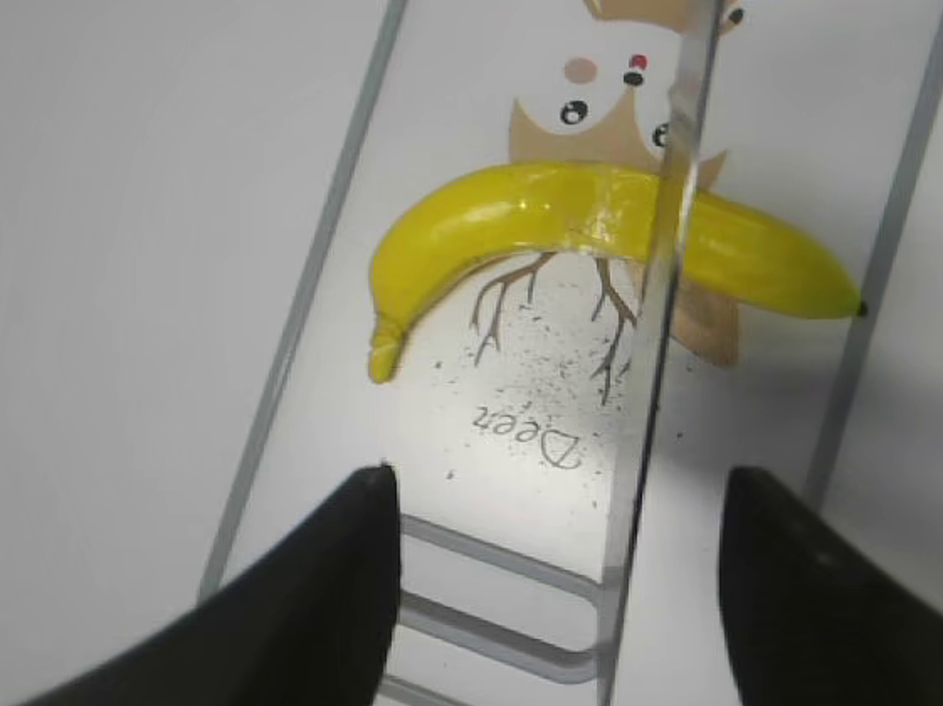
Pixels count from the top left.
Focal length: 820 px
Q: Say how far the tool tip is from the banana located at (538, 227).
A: 7.5 in.
